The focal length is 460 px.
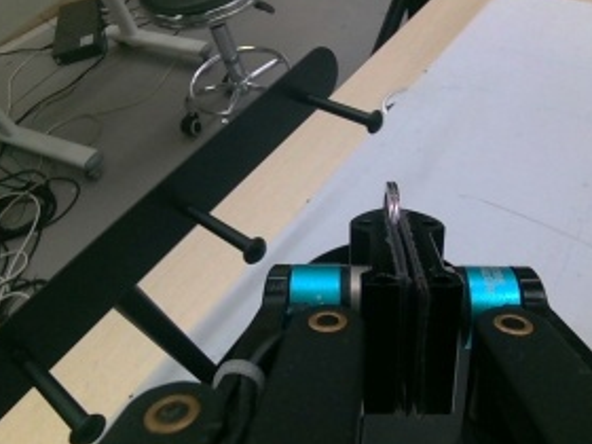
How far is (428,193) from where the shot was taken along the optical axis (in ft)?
1.24

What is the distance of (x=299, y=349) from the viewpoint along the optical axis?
0.217 feet

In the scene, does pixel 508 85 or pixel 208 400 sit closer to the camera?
pixel 208 400

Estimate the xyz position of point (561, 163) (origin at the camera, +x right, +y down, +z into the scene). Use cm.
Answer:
(22.5, -5.0, 36.5)

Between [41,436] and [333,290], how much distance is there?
1.139 feet

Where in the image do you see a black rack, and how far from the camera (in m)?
[115,280], 0.162 m

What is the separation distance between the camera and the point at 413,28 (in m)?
0.56

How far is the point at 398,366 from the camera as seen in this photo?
0.08m

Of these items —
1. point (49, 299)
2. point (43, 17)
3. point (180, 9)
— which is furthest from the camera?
point (43, 17)

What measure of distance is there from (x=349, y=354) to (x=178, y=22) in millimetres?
1173

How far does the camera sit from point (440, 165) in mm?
393

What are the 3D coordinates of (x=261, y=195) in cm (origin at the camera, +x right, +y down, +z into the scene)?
(-3.1, -2.5, 44.0)

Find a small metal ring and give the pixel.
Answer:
(392, 197)

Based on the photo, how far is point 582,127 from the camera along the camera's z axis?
38.4 centimetres

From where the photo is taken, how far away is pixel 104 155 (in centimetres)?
156.1

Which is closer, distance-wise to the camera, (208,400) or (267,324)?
(208,400)

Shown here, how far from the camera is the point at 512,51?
46.4 cm

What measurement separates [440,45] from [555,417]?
54.7cm

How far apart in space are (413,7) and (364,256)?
1.46m
